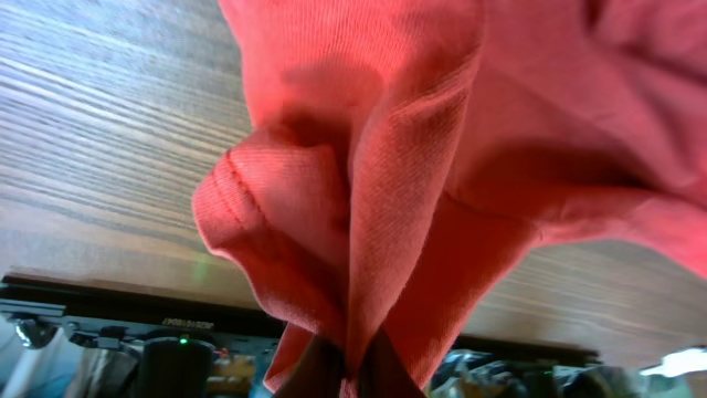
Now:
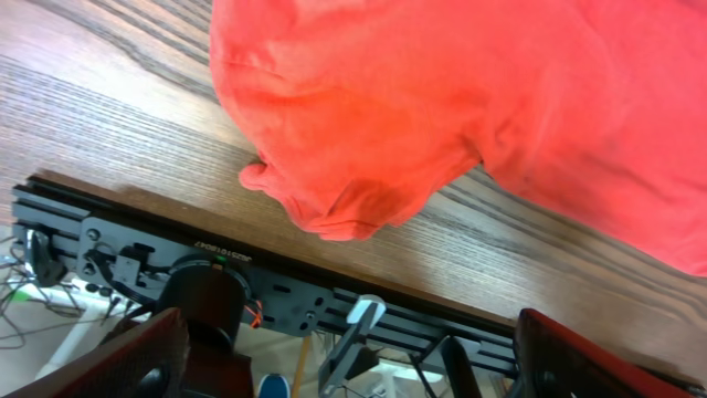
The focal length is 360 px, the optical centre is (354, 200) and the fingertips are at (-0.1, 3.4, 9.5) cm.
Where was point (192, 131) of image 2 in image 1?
[142, 251]
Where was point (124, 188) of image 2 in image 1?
[90, 280]
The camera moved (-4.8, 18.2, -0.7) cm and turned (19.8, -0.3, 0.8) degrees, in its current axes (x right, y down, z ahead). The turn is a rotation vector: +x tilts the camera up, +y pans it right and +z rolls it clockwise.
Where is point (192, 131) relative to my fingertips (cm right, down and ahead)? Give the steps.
In image 1: (142, 251)
Lens distortion: small
Corrected for the turn = (142, 251) rotated by (-19.8, 0.3, -0.8) degrees = (121, 393)
Disparity in y = 393 - 131 = 262 px
Pixels from centre = 393 - 200 = 193 px
Depth = (focal length × move down - pixels from centre × move ahead) / disparity = (360 × 18.2 - 193 × (-0.7)) / 262 = (6552 - (-135.1)) / 262 = 6687.1 / 262 = 25.5 cm
Right of the camera = (x - centre x) × depth / focal length = (192 - 354) × 25.5 / 360 = -11.5 cm
Down from the camera = (y - centre y) × depth / focal length = (131 - 200) × 25.5 / 360 = -4.9 cm
From the fingertips = (right, down, depth) - fingertips = (-11.5, -4.9, 25.5) - (-0.1, 3.4, 9.5) = (-11.4, -8.3, 16.0) cm
Between the fingers? no
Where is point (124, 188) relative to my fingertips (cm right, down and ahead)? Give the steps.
In image 1: (90, 280)
Lens distortion: small
Corrected for the turn = (90, 280) rotated by (-19.8, 0.3, -0.8) degrees = (54, 432)
Disparity in y = 432 - 188 = 244 px
Pixels from centre = 432 - 200 = 232 px
Depth = (focal length × move down - pixels from centre × move ahead) / disparity = (360 × 18.2 - 232 × (-0.7)) / 244 = (6552 - (-162.4)) / 244 = 6714.4 / 244 = 27.5 cm
Right of the camera ≈ -17.8 cm
Down from the camera ≈ -0.9 cm
From the fingertips = (right, down, depth) - fingertips = (-17.8, -0.9, 27.5) - (-0.1, 3.4, 9.5) = (-17.7, -4.3, 18.0) cm
Between the fingers? no
